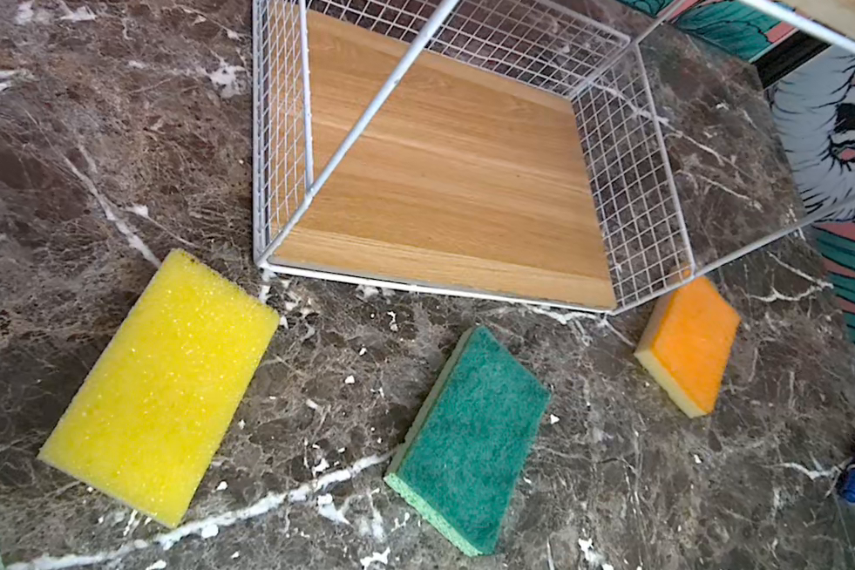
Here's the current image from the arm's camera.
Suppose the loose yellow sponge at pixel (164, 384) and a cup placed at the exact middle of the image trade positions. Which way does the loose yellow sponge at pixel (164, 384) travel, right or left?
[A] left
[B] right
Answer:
B
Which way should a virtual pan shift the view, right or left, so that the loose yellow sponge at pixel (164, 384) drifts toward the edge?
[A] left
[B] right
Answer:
B
